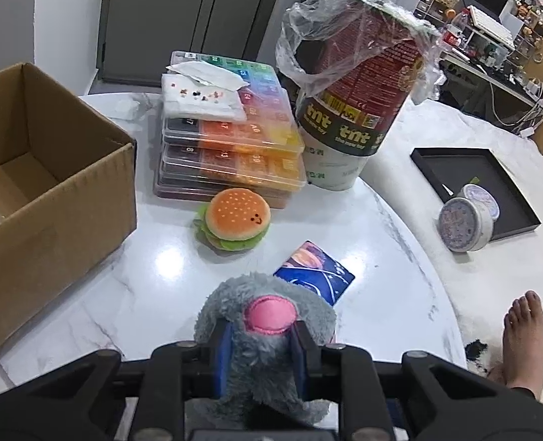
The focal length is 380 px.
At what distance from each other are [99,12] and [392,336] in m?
1.725

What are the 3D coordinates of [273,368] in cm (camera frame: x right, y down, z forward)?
(0.1, 5.7, 13.6)

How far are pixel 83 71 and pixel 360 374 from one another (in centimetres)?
163.1

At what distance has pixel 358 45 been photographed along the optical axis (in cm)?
28.6

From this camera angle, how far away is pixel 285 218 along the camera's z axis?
0.361 m

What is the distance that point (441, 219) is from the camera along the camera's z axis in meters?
0.879

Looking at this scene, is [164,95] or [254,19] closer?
[164,95]

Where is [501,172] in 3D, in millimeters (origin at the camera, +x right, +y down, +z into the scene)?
(845, -186, 1179)

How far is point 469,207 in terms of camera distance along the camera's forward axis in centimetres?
81.1

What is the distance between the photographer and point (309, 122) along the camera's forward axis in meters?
0.377

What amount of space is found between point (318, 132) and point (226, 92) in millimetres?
101

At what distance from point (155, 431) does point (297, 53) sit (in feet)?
1.152

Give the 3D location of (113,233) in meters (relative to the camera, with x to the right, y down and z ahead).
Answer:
(-0.106, 0.008, 0.236)

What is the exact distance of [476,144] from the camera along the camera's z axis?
1345 millimetres

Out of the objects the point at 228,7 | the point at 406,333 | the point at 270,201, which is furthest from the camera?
the point at 228,7

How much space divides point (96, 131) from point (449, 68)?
2035mm

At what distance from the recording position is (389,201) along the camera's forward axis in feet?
3.061

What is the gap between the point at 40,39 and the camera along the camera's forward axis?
0.706 meters

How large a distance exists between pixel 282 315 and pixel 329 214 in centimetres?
24.8

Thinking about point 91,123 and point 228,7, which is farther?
point 228,7

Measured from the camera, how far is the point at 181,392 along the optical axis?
0.246ft

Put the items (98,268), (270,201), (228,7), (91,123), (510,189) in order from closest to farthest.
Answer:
(91,123) < (98,268) < (270,201) < (510,189) < (228,7)

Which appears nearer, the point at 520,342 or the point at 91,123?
the point at 91,123
